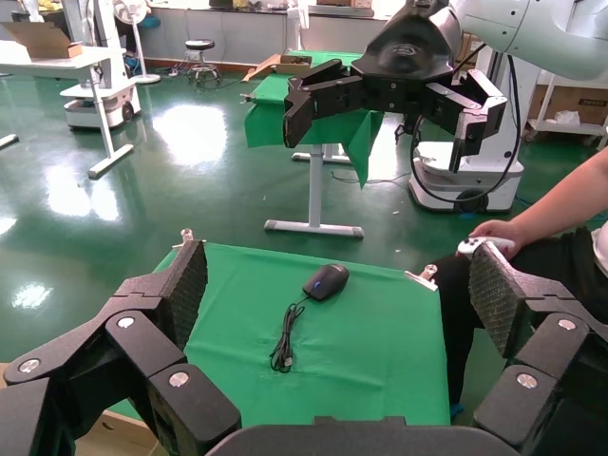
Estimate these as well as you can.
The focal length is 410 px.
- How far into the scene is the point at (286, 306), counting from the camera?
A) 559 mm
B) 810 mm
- B)
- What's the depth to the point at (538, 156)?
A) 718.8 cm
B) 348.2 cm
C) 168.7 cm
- B)
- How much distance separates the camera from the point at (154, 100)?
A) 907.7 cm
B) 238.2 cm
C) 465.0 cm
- C)
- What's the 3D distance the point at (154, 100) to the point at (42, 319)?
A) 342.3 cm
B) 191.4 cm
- A)
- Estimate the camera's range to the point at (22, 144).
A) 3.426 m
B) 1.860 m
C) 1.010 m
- A)
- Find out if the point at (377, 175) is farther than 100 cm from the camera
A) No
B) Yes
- B)
